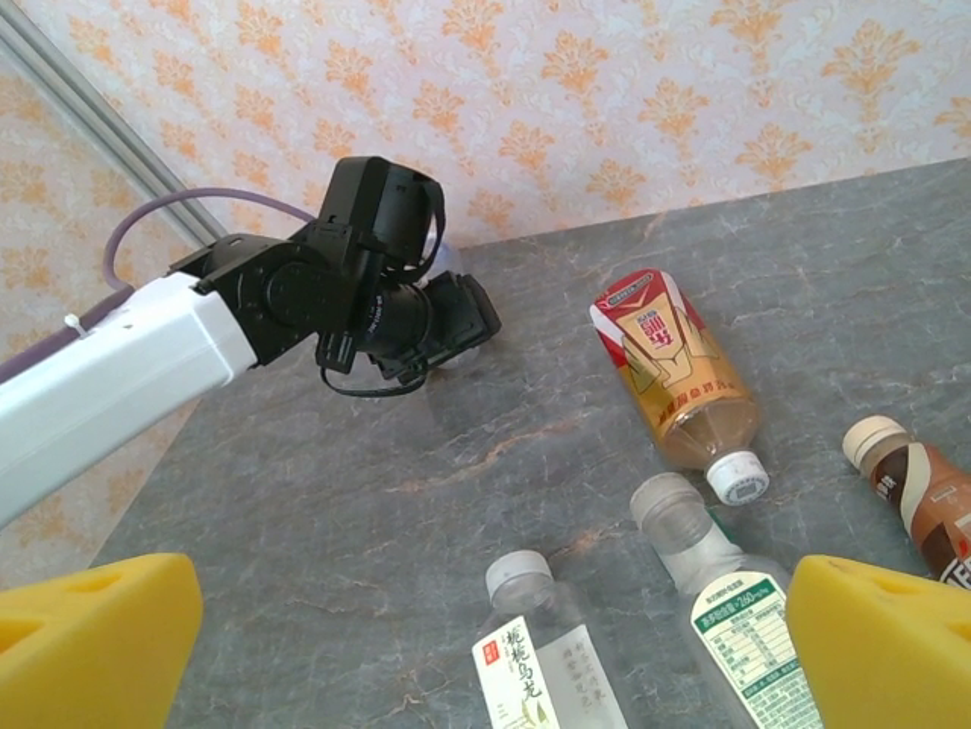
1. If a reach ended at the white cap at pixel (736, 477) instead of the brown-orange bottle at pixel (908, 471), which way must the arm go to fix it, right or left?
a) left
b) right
b)
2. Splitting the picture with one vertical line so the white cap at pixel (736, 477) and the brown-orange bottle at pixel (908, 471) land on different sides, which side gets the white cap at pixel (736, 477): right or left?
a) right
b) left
b)
